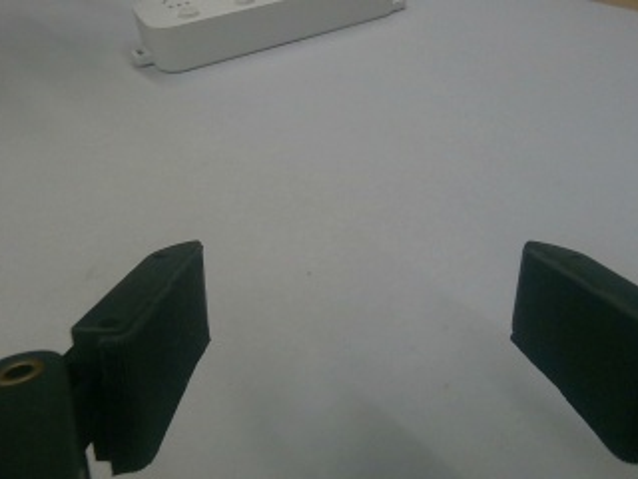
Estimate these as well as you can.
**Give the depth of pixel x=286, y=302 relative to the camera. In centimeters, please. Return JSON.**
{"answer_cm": 16.5}

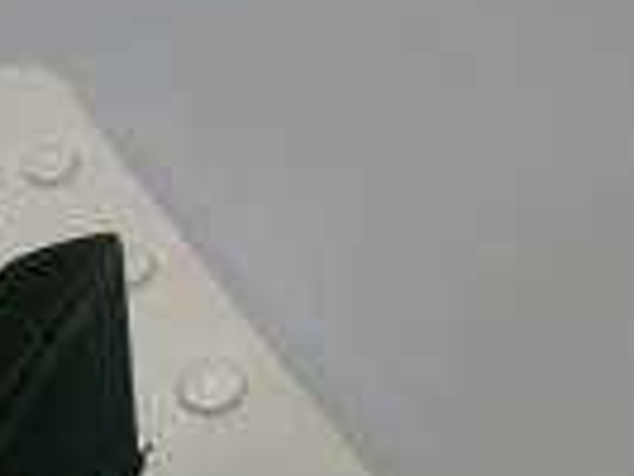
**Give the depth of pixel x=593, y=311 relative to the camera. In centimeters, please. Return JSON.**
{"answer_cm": 28.3}

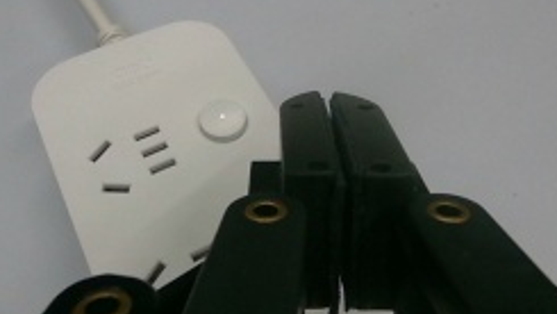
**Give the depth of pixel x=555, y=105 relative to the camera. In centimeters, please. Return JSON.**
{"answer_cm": 20.2}

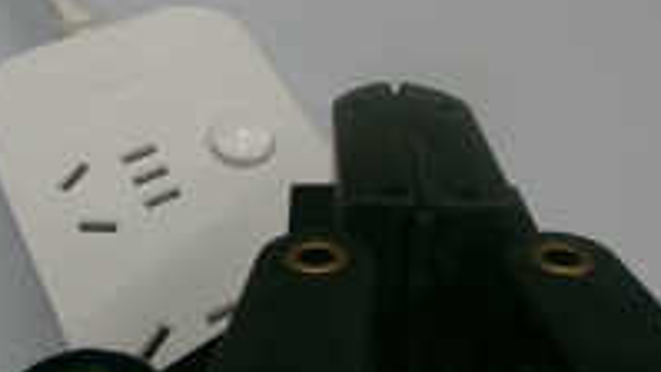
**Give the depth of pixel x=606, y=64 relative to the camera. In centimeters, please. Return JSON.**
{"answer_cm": 24.3}

